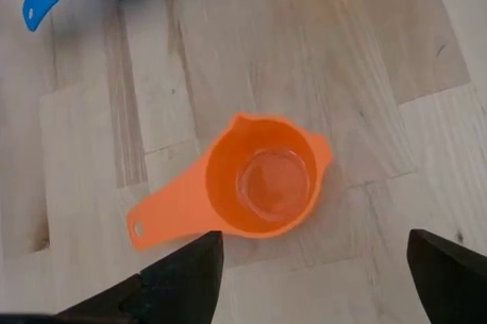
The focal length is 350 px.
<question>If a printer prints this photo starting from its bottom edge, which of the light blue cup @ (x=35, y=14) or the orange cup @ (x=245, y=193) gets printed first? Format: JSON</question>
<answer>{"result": "the orange cup"}</answer>
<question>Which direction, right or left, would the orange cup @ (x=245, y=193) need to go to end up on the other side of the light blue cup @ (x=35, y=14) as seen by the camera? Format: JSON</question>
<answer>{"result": "left"}</answer>
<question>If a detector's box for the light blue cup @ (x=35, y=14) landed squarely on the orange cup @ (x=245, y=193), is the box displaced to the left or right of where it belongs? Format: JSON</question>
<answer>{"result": "right"}</answer>
